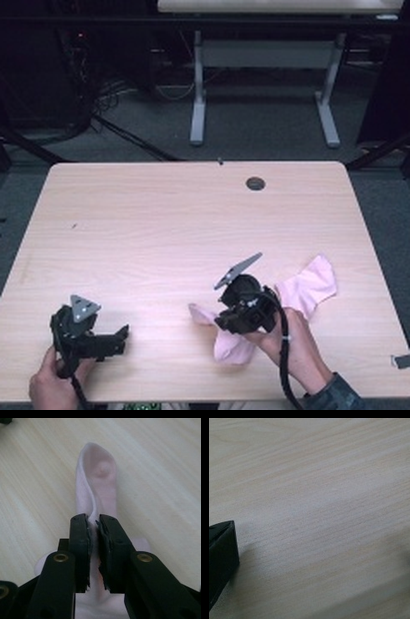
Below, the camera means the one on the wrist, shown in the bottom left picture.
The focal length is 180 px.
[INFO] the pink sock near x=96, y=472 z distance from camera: 7 inches
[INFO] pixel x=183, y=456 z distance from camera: 8 inches
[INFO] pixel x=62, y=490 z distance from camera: 8 inches
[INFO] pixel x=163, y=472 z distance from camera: 8 inches
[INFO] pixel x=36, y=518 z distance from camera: 7 inches
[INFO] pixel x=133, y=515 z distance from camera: 7 inches
